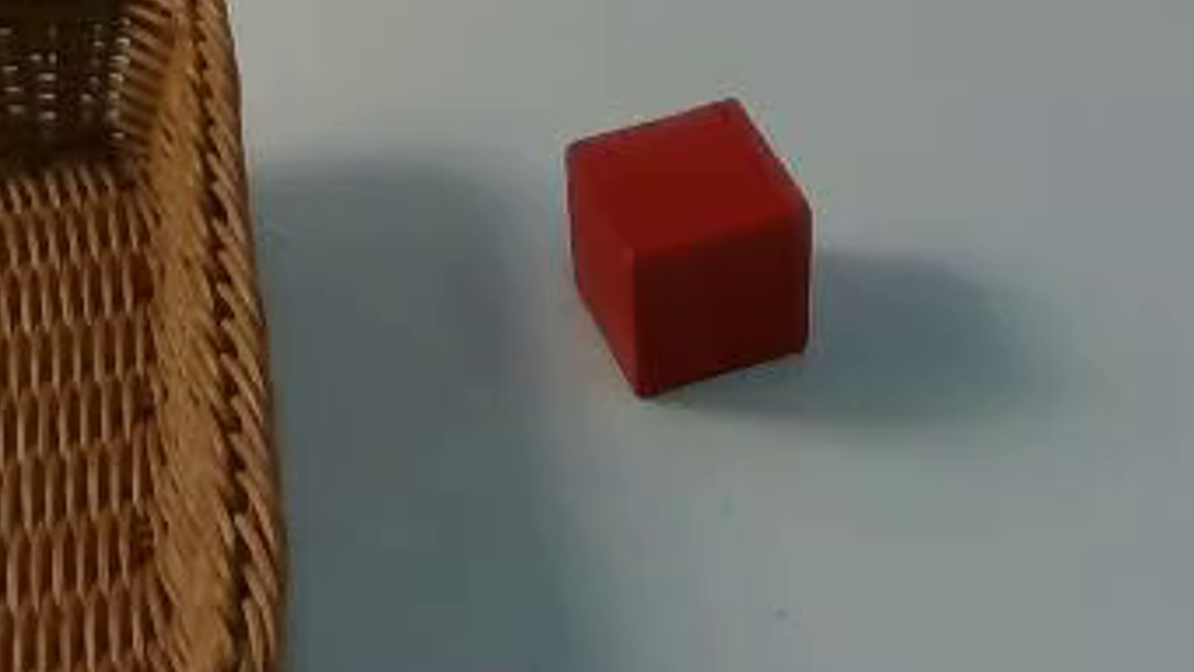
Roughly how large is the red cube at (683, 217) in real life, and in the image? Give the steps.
Physical size ≈ 6.6 cm
Edges: (658, 122), (725, 369)
Apparent size = √((725 − 658)² + (369 − 122)²) = 256 px
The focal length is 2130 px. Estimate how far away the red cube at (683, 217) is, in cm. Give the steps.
Distance from the camera = focal length × physical size / apparent size = 2130 × 6.6 / 256 = 54.9 cm
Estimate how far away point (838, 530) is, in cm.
52.4
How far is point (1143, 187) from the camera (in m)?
0.60
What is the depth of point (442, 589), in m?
0.52
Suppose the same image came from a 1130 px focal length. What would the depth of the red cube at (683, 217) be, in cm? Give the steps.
Distance from the camera = focal length × physical size / apparent size = 1130 × 6.6 / 256 = 29.1 cm
